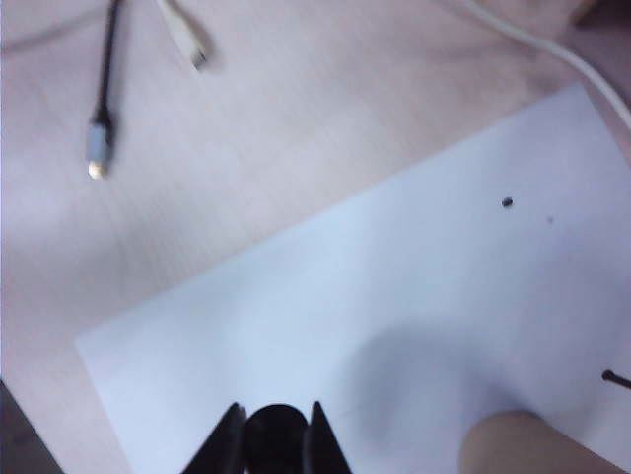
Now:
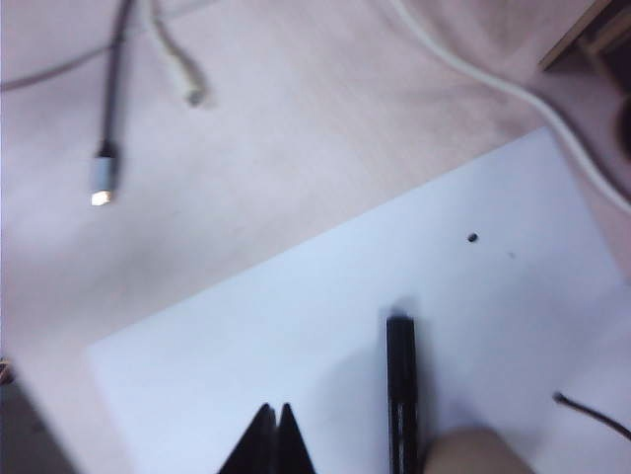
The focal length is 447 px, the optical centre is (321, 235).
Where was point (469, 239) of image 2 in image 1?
[503, 204]
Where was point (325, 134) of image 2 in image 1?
[343, 96]
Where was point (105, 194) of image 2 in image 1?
[100, 165]
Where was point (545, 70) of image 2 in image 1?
[577, 24]
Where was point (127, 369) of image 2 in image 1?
[125, 360]
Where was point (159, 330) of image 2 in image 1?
[161, 315]
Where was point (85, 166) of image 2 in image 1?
[80, 136]
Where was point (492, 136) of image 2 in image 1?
[523, 94]
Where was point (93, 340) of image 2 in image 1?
[86, 328]
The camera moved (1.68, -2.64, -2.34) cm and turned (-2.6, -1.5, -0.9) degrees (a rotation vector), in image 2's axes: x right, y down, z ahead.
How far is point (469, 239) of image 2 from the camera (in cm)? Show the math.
Same point in image 1: (503, 204)
Lens distortion: small
Without the rotation = (503, 204) rotated by (2.6, 1.5, 0.9) degrees = (518, 186)
Shift in y = 186 - 239 = -53 px
Pixels from centre = 186 - 235 = -49 px
Depth = (focal length · move down - pixels from centre · move ahead) / shift = (447 · (-2.64) - (-49) · (-2.34)) / (-53) = (-1180.08 - 114.66) / (-53) = -1294.74 / (-53) = 24.4 cm
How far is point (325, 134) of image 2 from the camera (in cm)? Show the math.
Same point in image 1: (343, 96)
Lens distortion: small
Without the rotation = (343, 96) rotated by (2.6, 1.5, 0.9) degrees = (358, 74)
Shift in y = 74 - 134 = -60 px
Pixels from centre = 74 - 235 = -161 px
Depth = (focal length · move down - pixels from centre · move ahead) / shift = (447 · (-2.64) - (-161) · (-2.34)) / (-60) = (-1180.08 - 376.74) / (-60) = -1556.82 / (-60) = 25.9 cm
